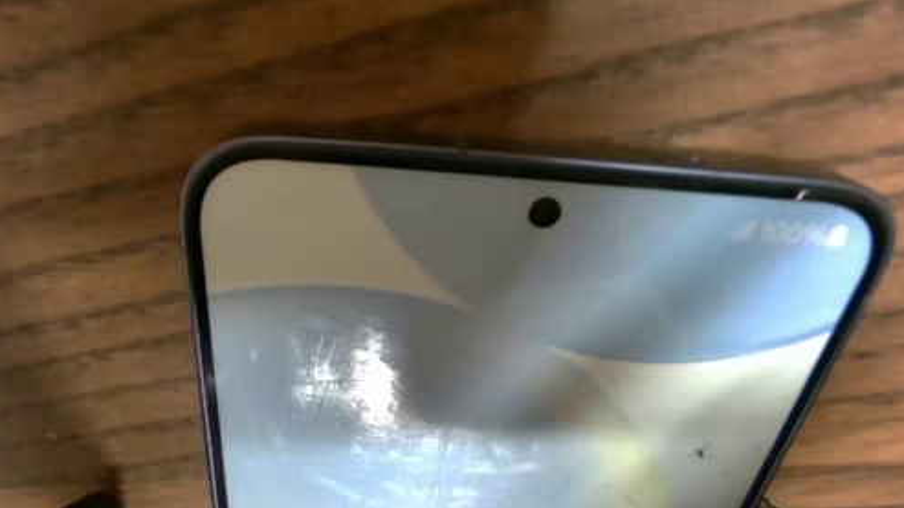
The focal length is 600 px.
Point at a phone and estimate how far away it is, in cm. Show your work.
Location: (518, 338)
Edges: (200, 389), (816, 389)
Apparent size = 816 - 200 = 616 px
Physical size ~ 8.3 cm
Depth = focal length * physical size / apparent size = 600 * 8.3 / 616 = 8.1 cm
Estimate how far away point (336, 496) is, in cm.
8.9
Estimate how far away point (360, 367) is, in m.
0.078
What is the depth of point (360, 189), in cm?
6.7
